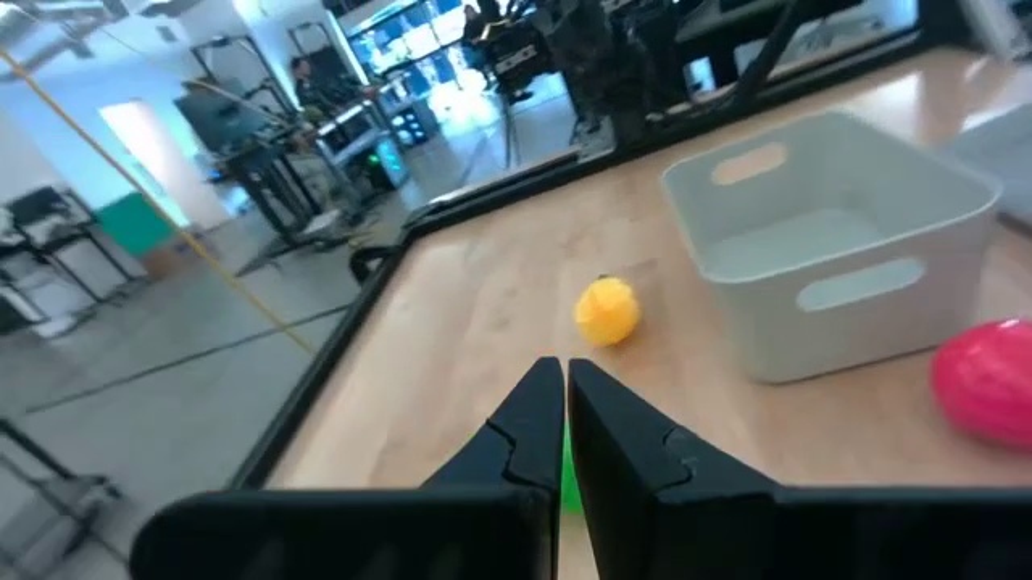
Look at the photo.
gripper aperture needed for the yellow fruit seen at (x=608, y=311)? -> Around 4.7 centimeters, I'd say.
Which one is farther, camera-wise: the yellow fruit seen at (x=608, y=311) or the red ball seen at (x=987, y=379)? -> the yellow fruit
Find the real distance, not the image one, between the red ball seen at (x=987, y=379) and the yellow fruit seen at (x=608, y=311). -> The distance is about 20.7 centimeters.
